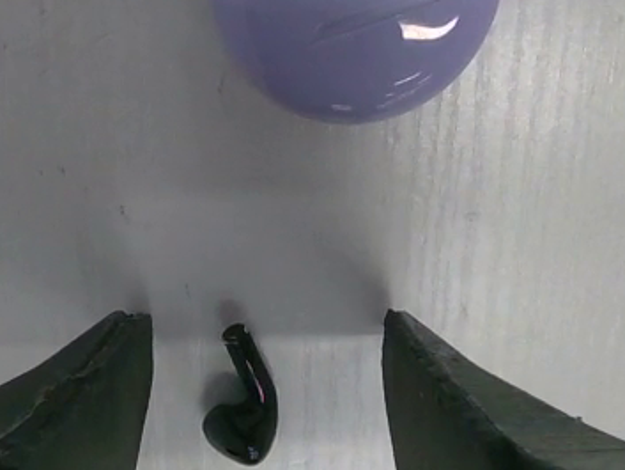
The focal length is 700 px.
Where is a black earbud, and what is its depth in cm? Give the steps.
Pixel: (239, 431)
Opposite edges: (233, 458), (257, 347)
Apparent size = √((257 − 233)² + (458 − 347)²) = 114 px
True size ≈ 2.7 cm
Distance from the camera = focal length × true size ÷ apparent size = 700 × 2.7 ÷ 114 = 16.6 cm
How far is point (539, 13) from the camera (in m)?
0.128
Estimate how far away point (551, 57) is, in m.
0.131
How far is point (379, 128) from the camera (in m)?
0.136
